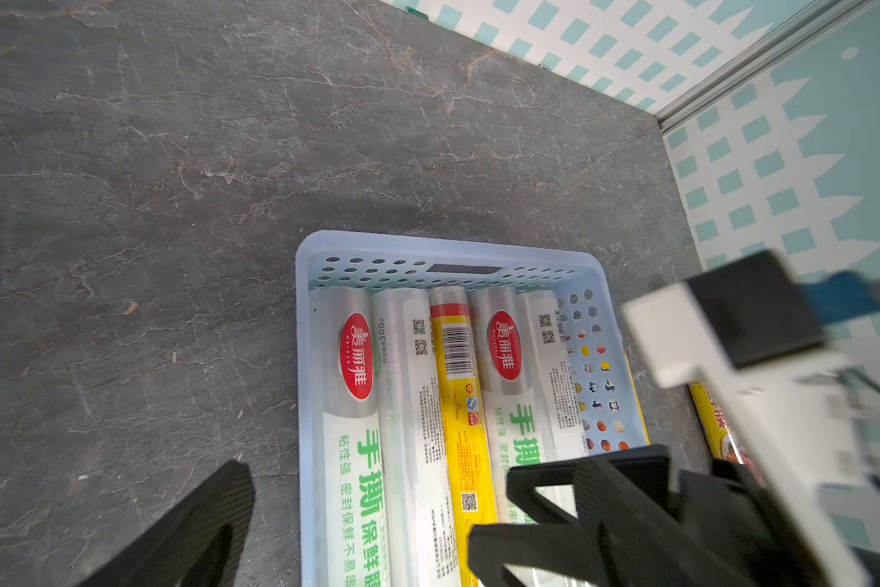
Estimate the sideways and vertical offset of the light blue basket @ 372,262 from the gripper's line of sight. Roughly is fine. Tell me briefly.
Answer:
That's 2 centimeters to the left and 0 centimeters up.
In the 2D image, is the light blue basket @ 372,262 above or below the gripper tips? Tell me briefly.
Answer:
In the 2D image, the light blue basket @ 372,262 is above the gripper tips.
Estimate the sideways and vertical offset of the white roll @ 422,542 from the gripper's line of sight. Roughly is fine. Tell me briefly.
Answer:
That's 1 centimeter to the right and 13 centimeters down.
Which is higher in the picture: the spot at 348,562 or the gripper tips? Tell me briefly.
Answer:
The gripper tips are higher in the picture.
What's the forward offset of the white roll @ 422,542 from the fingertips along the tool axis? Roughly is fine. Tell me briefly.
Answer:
6 centimeters ahead.
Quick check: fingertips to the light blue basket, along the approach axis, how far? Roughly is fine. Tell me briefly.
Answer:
14 centimeters or so.
